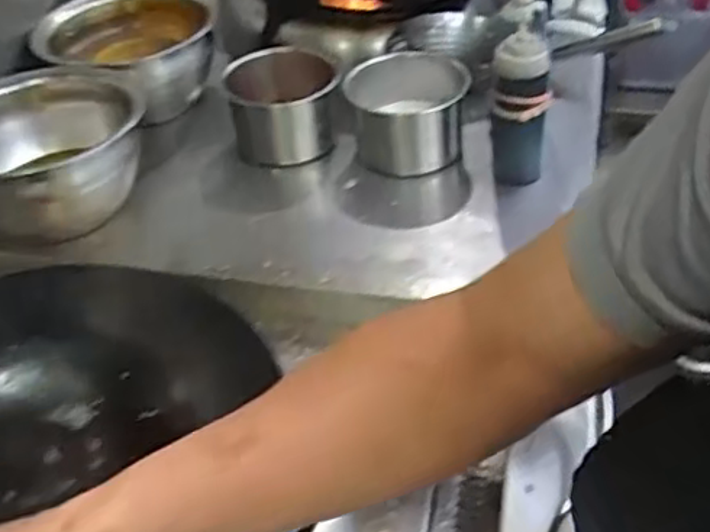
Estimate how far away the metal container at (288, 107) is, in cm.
126.1
